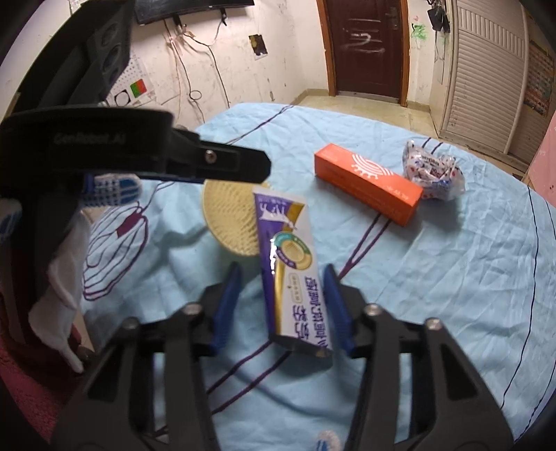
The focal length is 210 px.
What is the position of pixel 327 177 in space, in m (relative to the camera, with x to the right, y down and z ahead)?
(0.039, -0.035, 0.177)

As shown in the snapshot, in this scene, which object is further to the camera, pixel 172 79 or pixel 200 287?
pixel 172 79

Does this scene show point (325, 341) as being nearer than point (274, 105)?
Yes

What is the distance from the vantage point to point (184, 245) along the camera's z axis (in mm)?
160

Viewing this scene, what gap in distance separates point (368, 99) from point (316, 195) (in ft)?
7.916

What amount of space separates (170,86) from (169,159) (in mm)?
1116

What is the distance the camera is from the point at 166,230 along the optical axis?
171 millimetres

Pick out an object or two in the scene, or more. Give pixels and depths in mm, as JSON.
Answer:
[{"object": "round yellow bristle brush", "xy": [225, 214], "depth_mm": 134}, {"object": "orange box", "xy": [368, 184], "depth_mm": 146}, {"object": "crumpled plastic wrapper", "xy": [433, 173], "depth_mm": 135}, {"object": "light-blue tablecloth", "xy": [451, 294], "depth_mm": 100}]

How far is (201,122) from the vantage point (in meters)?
1.090

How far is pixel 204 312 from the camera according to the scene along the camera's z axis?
74mm

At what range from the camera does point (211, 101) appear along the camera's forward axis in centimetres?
109.7

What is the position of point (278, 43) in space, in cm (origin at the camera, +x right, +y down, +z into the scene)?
(-2.5, -163.3, 149.2)

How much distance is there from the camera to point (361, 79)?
6.127 feet

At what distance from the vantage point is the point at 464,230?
125 millimetres

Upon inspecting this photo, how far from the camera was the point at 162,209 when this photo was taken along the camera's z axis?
0.190m

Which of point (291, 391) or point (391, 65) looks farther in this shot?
point (391, 65)

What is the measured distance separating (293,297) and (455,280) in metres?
0.112

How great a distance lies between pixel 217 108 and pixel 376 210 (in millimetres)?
1299
